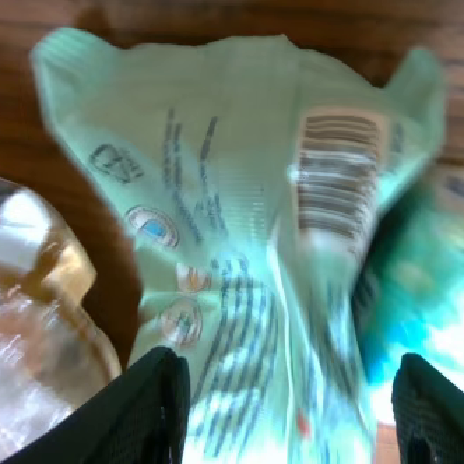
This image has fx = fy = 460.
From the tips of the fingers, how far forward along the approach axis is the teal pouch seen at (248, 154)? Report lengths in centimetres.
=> 0.6
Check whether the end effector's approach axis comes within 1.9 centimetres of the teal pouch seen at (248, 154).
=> No.
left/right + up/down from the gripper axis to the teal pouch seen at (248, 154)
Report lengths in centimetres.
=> left by 0.6 / up by 4.6
